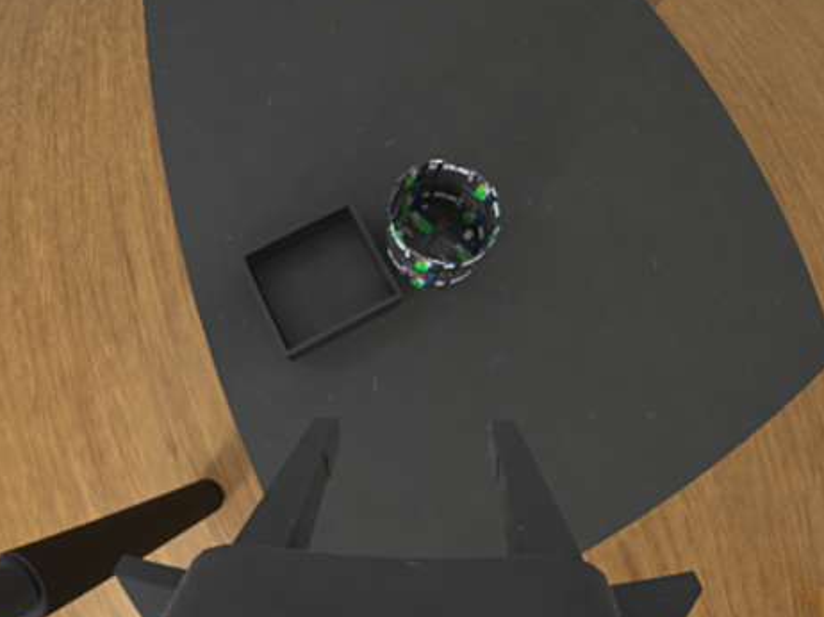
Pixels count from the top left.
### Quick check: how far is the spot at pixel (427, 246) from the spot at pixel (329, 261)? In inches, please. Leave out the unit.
3.8

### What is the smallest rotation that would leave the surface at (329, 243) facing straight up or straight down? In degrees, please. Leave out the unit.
1

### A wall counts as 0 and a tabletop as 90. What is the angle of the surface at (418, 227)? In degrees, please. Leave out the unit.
90

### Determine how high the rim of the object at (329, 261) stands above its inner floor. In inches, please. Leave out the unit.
1.4

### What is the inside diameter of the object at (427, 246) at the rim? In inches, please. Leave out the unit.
3.6

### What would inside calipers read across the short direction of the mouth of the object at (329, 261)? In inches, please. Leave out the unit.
3.8

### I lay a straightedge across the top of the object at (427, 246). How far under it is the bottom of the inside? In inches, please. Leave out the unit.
3.4

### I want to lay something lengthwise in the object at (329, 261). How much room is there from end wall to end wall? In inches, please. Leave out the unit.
4.3

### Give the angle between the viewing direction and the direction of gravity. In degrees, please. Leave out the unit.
13

